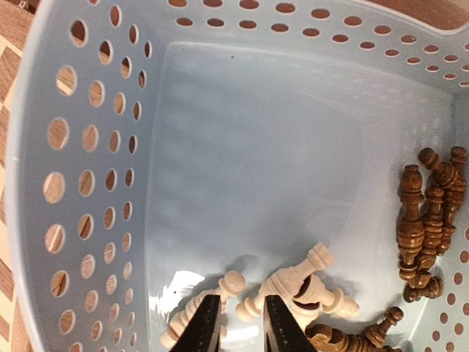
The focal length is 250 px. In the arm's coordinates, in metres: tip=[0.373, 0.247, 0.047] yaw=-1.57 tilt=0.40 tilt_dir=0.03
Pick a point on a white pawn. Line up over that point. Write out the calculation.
White pawn: at (286, 281)
Spot straight below the gripper: (242, 277)
Error right in the picture ≈ 0.021 m
Error up in the picture ≈ 0.001 m
Picture right, in the arm's axes = (cos(yaw), sin(yaw)) = (cos(-1.57), sin(-1.57)) = (0.001, -1.000)
Picture up, in the arm's axes = (-sin(yaw), cos(yaw)) = (1.000, 0.001)
Move = error right * picture right + error up * picture up = 0.021 * (0.001, -1.000) + 0.001 * (1.000, 0.001) = (0.001, -0.021) m
Goal = tip + move = (0.373, 0.247) + (0.001, -0.021) = (0.374, 0.226) m
Length of the move = sqrt(0.001^2 + (-0.021)^2) = 0.021 m
Lined up to begin with (within 0.02 m)? 0.021 >= 0.02, so no
